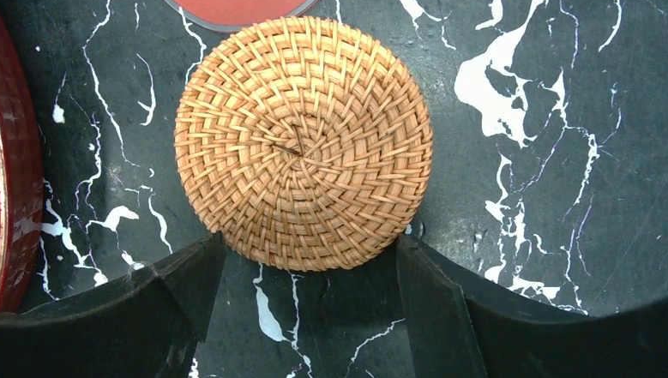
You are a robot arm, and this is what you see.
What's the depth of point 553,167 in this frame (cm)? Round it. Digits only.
15

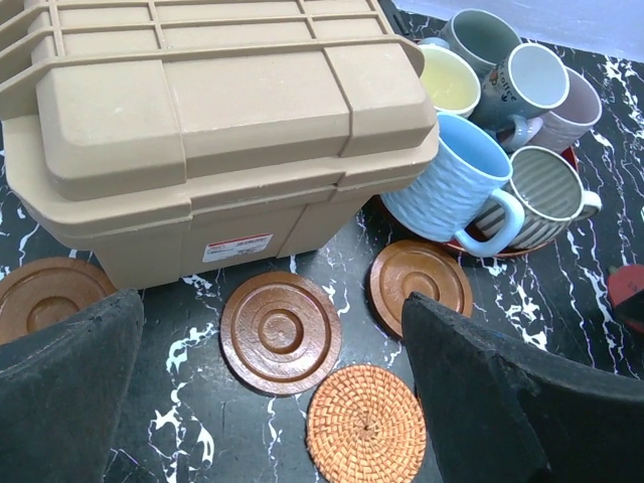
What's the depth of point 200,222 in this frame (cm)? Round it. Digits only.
25

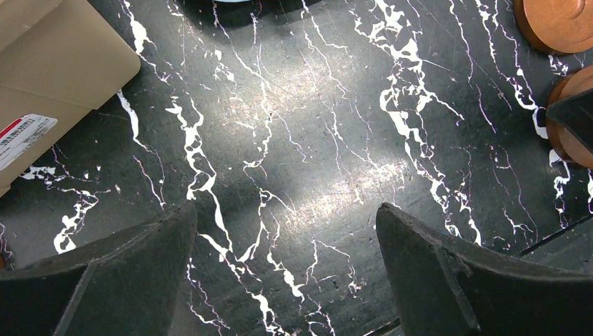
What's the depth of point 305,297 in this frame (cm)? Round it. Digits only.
30

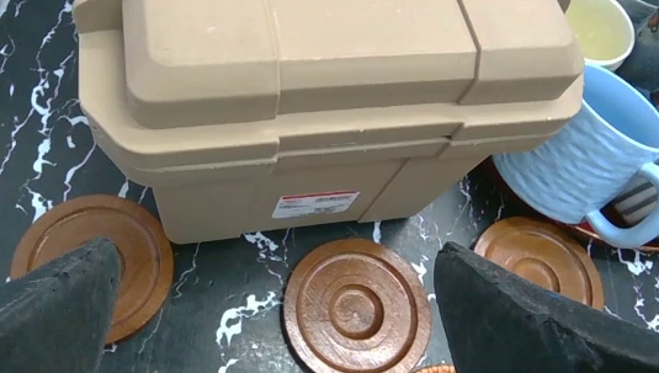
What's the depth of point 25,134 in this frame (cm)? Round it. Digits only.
40

